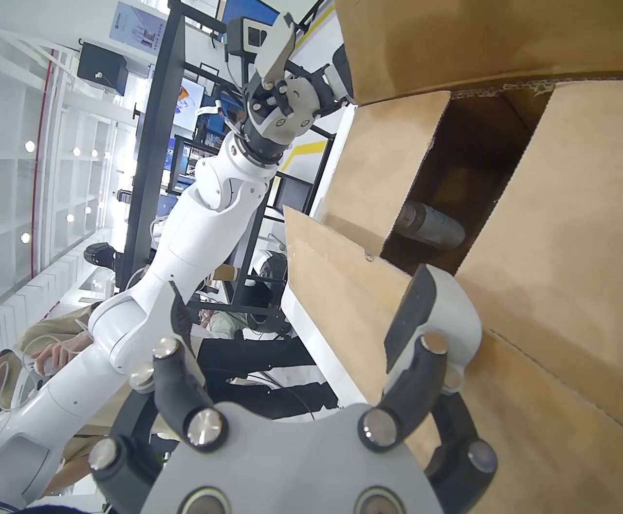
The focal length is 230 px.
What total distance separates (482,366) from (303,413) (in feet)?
3.678

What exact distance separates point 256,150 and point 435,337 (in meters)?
0.281

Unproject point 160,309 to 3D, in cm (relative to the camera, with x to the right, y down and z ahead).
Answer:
(-6.0, 2.3, 9.4)

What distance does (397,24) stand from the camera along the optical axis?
147 millimetres

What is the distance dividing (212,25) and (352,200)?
603mm

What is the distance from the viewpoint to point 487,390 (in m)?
0.093

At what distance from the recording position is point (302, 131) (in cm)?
27.6

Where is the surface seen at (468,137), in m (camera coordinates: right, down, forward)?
(0.160, -0.115, 0.226)

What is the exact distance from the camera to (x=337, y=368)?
0.460m

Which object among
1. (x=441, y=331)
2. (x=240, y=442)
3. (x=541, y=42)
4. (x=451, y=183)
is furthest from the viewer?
(x=451, y=183)

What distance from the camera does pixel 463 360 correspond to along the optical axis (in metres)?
0.077

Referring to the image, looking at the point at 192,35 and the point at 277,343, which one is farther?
the point at 192,35

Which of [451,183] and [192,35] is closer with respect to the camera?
[451,183]

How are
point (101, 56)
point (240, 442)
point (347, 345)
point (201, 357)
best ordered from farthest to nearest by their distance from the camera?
point (101, 56) > point (201, 357) > point (347, 345) > point (240, 442)

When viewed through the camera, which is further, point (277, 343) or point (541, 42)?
point (277, 343)

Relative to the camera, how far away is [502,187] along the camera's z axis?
0.263 m

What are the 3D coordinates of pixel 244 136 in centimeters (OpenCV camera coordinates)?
(-7.6, -13.9, 27.8)

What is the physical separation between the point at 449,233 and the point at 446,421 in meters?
0.236

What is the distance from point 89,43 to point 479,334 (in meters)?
4.042

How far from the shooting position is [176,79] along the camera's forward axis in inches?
26.99

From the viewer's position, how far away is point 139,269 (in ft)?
2.466

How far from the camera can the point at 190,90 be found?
2.684 meters

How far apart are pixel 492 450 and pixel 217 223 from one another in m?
0.366
